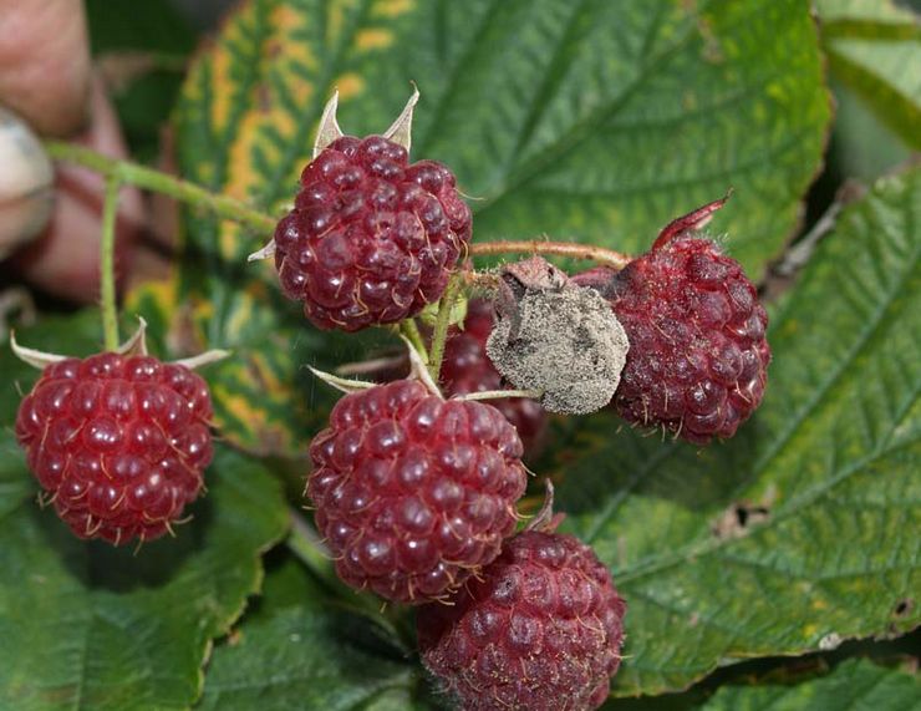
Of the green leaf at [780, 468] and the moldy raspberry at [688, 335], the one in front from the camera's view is the moldy raspberry.
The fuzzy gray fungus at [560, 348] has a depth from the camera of 14 centimetres.
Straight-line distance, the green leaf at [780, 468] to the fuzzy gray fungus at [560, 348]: 5 centimetres.
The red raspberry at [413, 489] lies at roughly 14 centimetres from the camera.
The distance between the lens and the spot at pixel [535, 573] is 15 centimetres.
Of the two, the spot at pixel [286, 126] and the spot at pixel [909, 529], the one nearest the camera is the spot at pixel [909, 529].
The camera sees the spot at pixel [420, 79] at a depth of 20 centimetres.
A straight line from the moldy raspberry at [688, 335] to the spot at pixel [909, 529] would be 4 centimetres long.
